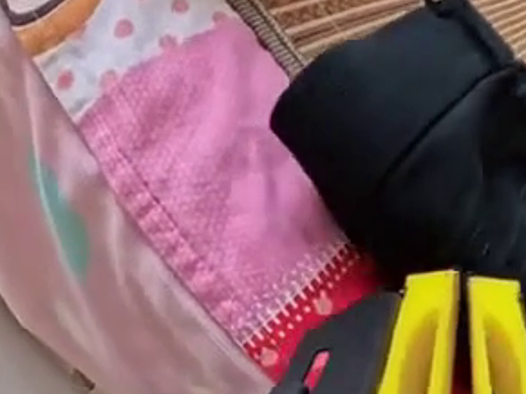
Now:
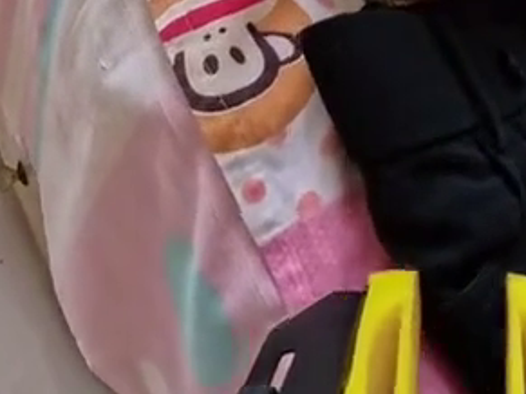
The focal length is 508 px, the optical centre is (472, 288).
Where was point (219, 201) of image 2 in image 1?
[42, 96]
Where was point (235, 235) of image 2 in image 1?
[59, 122]
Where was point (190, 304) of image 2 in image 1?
[43, 201]
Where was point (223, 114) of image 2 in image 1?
[35, 24]
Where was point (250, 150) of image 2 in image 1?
[58, 47]
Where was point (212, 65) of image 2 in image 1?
out of view
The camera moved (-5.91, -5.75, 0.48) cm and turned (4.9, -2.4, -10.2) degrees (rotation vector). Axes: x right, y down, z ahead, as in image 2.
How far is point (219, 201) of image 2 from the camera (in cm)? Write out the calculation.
In image 1: (42, 96)
Lens distortion: too large to triangulate
Depth by eye ≈ 14.9 cm
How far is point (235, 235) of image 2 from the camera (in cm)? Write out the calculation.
In image 1: (59, 122)
Lens distortion: too large to triangulate
Depth by eye ≈ 15.2 cm
